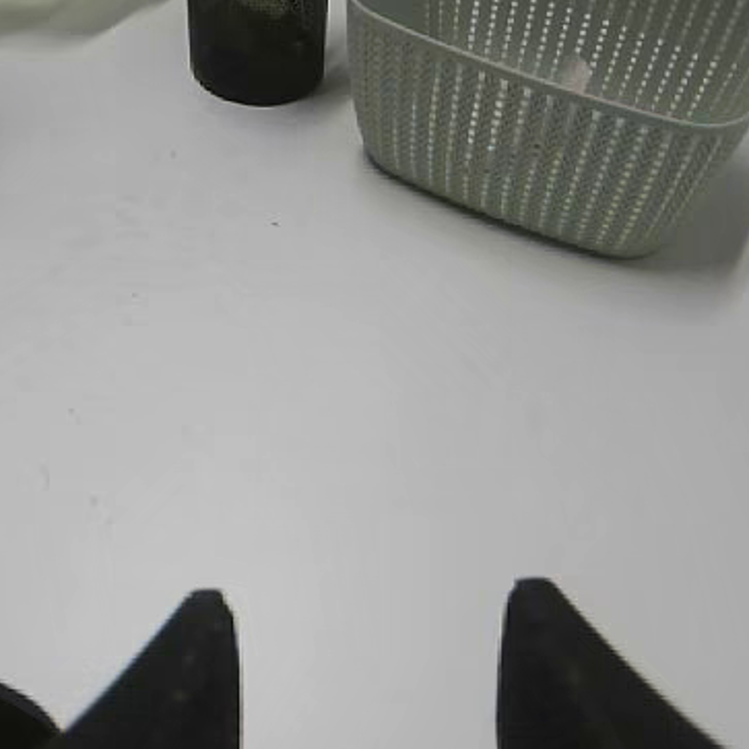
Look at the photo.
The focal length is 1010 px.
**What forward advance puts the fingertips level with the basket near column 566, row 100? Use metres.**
About 0.370 m along the axis.

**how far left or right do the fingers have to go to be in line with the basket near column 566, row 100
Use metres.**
0.092 m to the right to line up with the basket near column 566, row 100.

